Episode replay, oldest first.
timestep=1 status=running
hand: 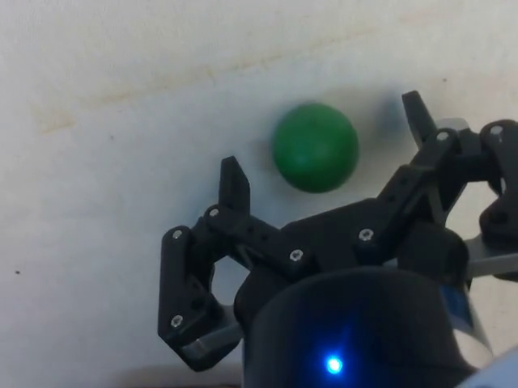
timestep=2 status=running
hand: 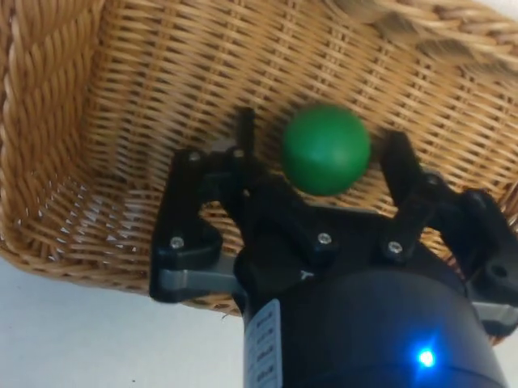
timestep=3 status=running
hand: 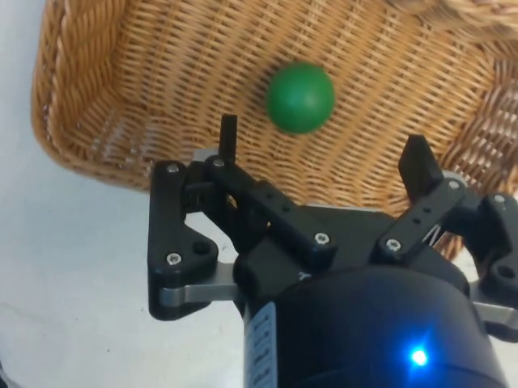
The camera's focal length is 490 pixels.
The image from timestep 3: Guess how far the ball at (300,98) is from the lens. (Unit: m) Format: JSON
{"result_m": 0.295}
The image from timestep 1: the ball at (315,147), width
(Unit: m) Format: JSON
{"result_m": 0.044}
